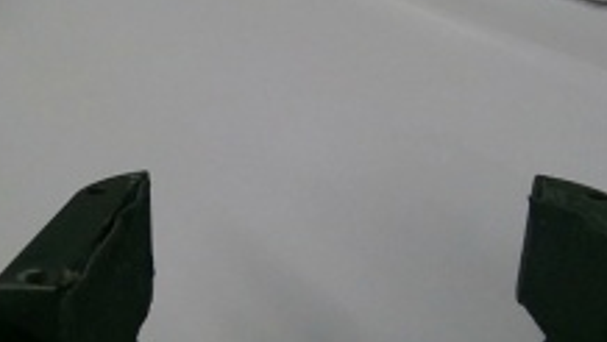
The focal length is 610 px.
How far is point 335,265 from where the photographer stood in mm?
174

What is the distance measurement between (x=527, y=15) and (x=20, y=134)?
20.7 cm

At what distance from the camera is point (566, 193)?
0.09 meters

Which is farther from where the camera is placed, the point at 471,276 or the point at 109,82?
the point at 109,82

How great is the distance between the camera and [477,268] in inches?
6.54

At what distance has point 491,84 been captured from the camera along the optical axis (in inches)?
8.43

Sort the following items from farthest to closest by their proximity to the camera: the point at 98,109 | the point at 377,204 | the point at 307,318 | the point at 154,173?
the point at 98,109 → the point at 154,173 → the point at 377,204 → the point at 307,318

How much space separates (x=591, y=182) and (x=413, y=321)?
0.228 ft

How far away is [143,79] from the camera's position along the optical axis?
0.25 m

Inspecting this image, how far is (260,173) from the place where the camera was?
0.666 ft

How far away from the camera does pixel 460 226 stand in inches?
6.94

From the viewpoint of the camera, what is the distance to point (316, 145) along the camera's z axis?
207 millimetres

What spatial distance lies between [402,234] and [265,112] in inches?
2.93

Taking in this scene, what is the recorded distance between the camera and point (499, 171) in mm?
188

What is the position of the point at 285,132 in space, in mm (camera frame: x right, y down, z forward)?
(-7, -14, 215)

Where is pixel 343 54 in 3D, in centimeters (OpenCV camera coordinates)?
(1.6, -4.6, 24.0)

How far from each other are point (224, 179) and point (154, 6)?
128 mm

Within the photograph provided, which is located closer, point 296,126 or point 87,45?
point 296,126

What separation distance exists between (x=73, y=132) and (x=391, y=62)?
12.7 centimetres

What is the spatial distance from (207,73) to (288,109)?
0.146 feet

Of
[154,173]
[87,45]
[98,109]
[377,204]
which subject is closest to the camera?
[377,204]

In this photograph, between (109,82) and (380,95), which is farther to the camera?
(109,82)

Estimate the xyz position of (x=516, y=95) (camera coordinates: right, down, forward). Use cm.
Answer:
(7.2, -2.6, 20.9)
